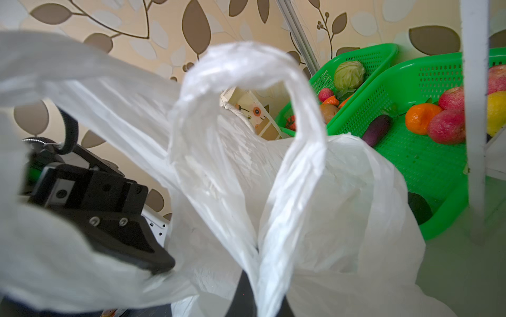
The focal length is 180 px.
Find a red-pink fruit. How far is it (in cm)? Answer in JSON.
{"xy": [447, 126], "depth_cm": 31.2}
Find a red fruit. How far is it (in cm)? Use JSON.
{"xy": [325, 93], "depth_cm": 64.4}
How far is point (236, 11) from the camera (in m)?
0.65
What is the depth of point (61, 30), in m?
0.49
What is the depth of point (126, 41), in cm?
54.7
